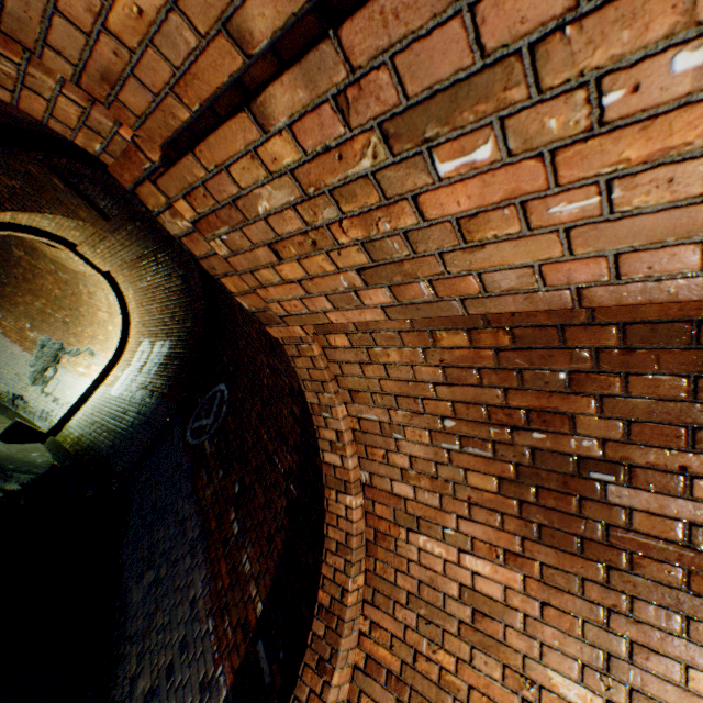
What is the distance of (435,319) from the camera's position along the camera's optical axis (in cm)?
138

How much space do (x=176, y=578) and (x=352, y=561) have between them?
2581 mm

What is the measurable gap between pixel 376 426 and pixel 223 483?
2.95m

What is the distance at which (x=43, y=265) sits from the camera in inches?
436

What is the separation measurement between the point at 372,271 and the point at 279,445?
2.81m

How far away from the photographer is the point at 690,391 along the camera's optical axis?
1.02 meters

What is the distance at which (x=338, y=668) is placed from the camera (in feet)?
6.83

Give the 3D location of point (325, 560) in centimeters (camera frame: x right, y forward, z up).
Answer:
(-17, 232, -138)

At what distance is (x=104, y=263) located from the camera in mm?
9055

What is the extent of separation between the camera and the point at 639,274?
0.80 meters

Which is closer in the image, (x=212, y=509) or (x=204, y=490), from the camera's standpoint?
(x=212, y=509)

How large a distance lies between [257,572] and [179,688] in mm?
1010

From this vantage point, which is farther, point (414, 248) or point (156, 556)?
point (156, 556)

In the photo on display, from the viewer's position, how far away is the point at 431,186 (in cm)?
85

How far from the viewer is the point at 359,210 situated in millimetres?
1000

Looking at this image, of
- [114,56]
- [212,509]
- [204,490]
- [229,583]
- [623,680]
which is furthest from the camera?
[204,490]

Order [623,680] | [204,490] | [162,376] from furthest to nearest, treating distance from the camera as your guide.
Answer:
[162,376] → [204,490] → [623,680]

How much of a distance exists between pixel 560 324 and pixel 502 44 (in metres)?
0.80

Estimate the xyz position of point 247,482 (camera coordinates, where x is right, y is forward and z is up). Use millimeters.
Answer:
(-1143, 3869, -1445)

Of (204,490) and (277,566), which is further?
(204,490)

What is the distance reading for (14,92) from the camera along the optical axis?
116 centimetres

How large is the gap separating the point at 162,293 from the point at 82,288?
16.4ft

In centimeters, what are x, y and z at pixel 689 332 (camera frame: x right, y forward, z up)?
(91, 95, 5)
